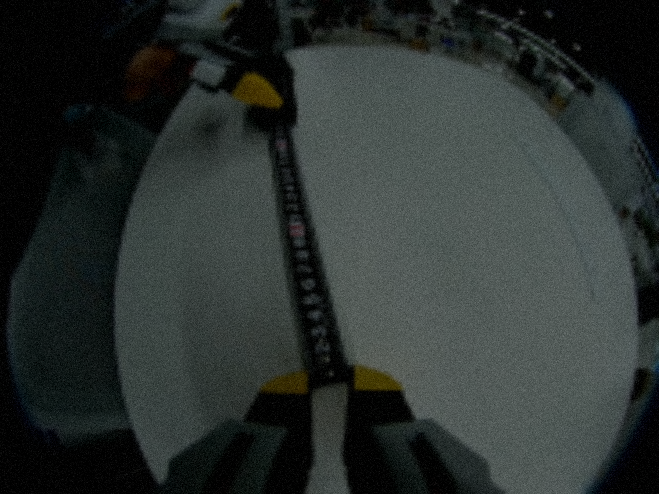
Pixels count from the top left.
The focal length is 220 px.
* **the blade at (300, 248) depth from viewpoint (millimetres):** 130
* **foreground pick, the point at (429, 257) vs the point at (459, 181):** point at (429, 257)
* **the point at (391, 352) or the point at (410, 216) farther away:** point at (410, 216)
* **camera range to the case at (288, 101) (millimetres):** 179
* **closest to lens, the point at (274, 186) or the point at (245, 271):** point at (245, 271)
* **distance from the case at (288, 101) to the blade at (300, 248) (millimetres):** 167
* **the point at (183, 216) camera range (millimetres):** 167
